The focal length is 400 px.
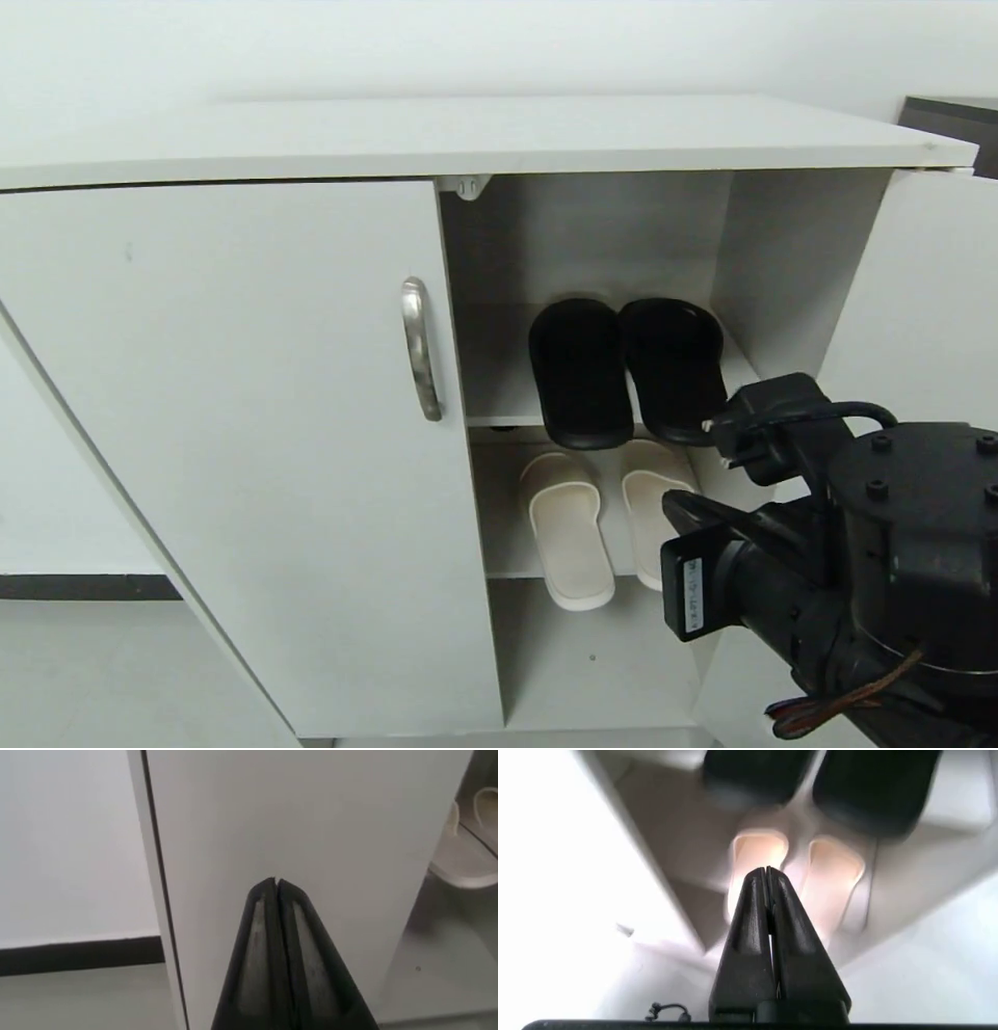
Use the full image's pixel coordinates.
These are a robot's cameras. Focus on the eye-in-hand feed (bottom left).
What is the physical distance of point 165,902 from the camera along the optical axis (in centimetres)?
31.1

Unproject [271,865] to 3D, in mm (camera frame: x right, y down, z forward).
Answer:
(17, -19, 307)

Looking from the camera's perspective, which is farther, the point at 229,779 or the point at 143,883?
the point at 143,883

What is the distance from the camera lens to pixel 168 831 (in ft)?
0.896

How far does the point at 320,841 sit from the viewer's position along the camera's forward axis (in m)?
0.303

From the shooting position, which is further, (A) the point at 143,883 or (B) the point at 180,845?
(A) the point at 143,883

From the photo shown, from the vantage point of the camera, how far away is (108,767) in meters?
0.509

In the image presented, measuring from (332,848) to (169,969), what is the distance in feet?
0.583

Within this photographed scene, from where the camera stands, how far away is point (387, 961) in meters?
0.414

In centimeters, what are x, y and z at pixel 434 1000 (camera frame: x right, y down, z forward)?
(25.5, 15.1, 55.0)

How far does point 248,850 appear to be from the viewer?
11.63 inches

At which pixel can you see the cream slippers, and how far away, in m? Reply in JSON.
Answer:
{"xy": [497, 838], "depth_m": 0.465}

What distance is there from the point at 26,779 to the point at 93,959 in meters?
0.323

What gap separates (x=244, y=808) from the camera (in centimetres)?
27.3

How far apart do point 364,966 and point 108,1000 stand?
0.448 meters

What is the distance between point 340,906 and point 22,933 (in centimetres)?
54.8

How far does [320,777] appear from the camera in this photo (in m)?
0.270

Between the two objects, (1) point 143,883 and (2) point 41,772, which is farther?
(1) point 143,883
